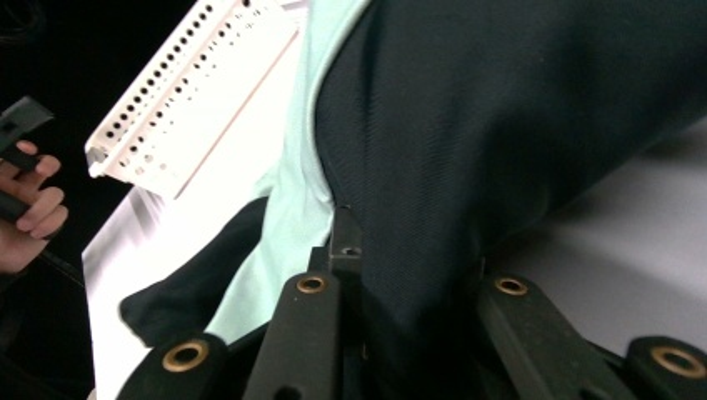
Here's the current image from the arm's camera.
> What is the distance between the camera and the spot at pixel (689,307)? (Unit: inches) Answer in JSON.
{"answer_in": 4}
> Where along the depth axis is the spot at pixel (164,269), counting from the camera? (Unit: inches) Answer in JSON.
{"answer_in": 13}
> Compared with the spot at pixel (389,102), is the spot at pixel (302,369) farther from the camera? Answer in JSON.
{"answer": false}
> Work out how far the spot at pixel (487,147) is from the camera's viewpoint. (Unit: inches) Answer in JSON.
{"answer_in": 3}
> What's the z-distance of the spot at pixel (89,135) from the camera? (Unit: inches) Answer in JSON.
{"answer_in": 40}
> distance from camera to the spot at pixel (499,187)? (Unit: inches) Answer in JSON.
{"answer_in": 3}
